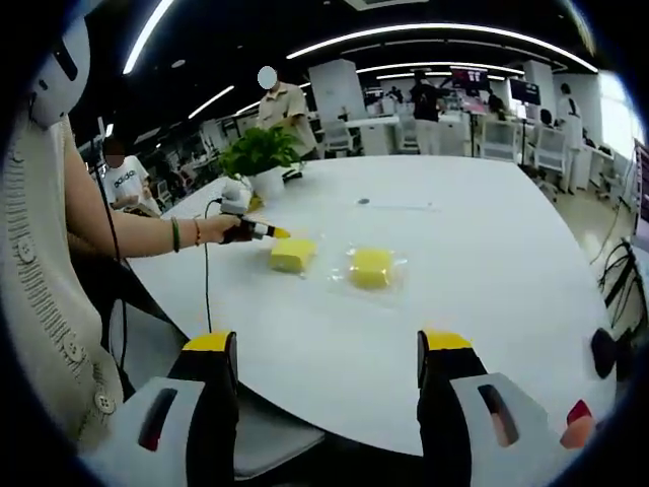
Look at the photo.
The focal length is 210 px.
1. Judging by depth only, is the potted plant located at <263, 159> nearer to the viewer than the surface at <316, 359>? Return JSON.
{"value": false}
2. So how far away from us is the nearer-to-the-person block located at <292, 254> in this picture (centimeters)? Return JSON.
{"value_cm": 46.1}
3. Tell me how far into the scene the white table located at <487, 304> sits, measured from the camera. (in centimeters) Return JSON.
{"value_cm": 27.7}
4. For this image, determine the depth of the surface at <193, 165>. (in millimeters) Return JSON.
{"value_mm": 4587}
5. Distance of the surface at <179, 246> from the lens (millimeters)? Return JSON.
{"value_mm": 382}
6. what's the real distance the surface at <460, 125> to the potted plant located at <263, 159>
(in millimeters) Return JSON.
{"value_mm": 2931}
